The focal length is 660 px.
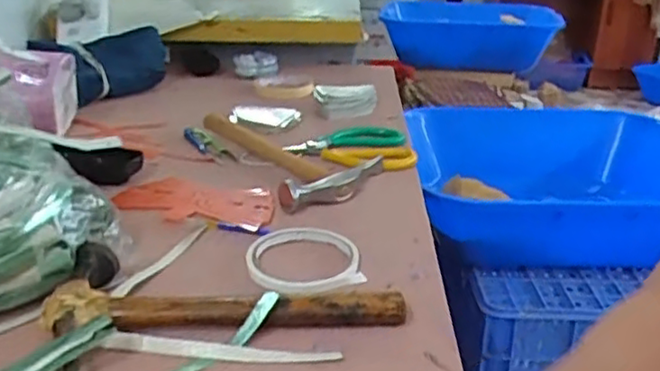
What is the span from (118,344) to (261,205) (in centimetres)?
23.4

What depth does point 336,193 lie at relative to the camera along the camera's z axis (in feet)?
2.103

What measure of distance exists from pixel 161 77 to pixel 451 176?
2.010 ft

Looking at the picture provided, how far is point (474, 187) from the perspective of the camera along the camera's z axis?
4.142 ft

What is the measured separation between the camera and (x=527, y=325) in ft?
3.666

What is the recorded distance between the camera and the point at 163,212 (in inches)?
24.24

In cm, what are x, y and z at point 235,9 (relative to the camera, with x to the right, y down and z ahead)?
(-15.5, -29.0, 109.1)

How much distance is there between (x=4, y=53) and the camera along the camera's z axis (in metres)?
0.728

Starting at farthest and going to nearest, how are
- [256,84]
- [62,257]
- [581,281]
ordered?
[581,281] → [256,84] → [62,257]

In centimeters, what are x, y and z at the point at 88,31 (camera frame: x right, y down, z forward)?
(-37.2, -23.8, 102.3)

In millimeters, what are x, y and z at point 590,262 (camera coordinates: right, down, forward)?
(475, 141, 1210)

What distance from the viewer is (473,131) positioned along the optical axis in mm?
1476

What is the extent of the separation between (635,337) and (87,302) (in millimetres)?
331

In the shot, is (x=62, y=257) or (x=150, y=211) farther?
(x=150, y=211)

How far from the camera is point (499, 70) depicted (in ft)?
6.613

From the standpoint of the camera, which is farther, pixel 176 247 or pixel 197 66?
pixel 197 66

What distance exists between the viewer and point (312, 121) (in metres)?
0.870

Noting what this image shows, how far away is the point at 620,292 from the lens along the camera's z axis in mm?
1183

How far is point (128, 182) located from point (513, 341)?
28.74 inches

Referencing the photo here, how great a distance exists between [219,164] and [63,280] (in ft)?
0.979

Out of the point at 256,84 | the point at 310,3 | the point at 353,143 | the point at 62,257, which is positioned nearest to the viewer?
the point at 62,257

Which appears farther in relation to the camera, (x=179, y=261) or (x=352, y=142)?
(x=352, y=142)

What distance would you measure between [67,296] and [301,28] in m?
0.758
